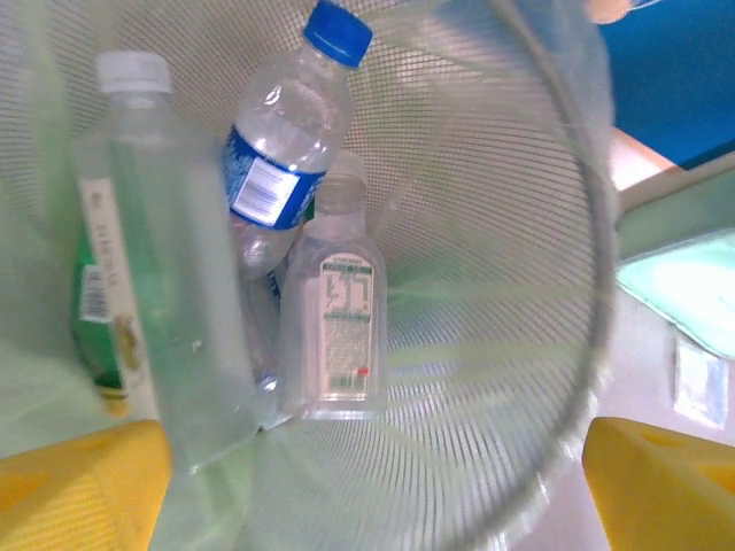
(1) For a person facing the camera, which one is on their left, the tall white-capped bottle at (160, 253) or the blue-capped bottle at (281, 149)?
Solution: The blue-capped bottle
(2) Stitching this image onto the left end of a panorama, would the tall white-capped bottle at (160, 253) sit nearer the stitch line than the far edge?
Solution: No
(3) If I flick the bin at (551, 231) sideways toward whichever left-or-right border of the image is closest, does it go left or right?
Solution: Right
